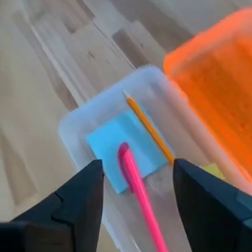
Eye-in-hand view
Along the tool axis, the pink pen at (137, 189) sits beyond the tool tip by 13.2 cm.
